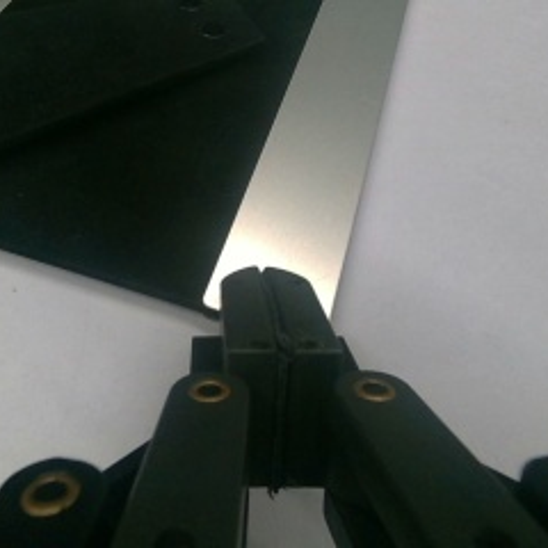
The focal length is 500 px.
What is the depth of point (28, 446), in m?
0.10
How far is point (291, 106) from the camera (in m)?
0.15
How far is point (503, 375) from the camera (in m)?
0.11
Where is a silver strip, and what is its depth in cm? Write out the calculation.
Location: (309, 192)
Opposite edges: (265, 142), (367, 168)
Span in pixels = sqrt((367 - 265)^2 + (168 - 142)^2) = 105 px
Actual span: about 3.0 cm
Distance from the camera = focal length * actual span / span in pixels = 500 * 3.0 / 105 = 14.3 cm
